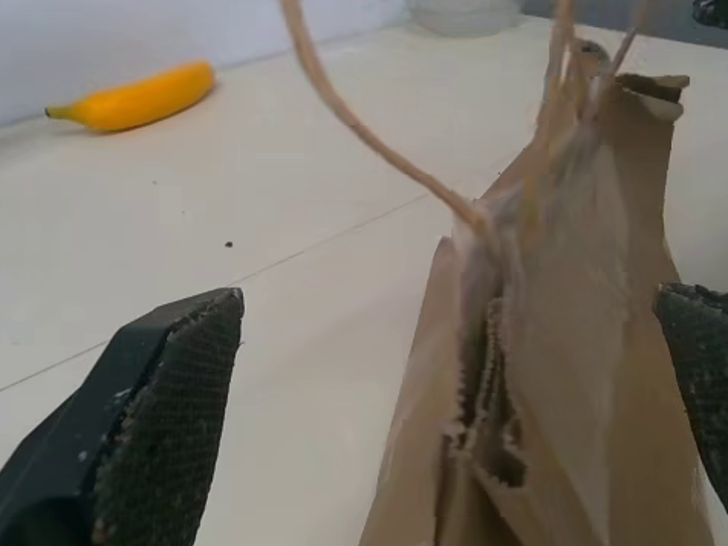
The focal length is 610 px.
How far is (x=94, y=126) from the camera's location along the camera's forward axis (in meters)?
0.558

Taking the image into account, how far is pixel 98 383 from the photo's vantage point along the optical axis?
2.79 inches

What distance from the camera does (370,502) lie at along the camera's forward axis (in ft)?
0.721

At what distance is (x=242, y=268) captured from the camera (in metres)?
0.357

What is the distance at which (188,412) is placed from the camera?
0.265 feet

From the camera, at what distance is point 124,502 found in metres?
0.065

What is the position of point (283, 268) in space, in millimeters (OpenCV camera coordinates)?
(-45, -3, 352)

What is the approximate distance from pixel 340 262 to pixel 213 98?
35.5 centimetres

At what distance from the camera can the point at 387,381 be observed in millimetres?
268

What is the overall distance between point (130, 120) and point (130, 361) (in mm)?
550

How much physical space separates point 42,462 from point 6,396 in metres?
0.266

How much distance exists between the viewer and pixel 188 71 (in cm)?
61.2

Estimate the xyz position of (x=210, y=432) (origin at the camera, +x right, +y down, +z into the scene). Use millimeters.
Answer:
(-22, 23, 89)

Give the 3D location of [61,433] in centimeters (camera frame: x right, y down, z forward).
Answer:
(-3.1, 1.7, 6.5)

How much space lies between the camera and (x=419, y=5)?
75.1 cm
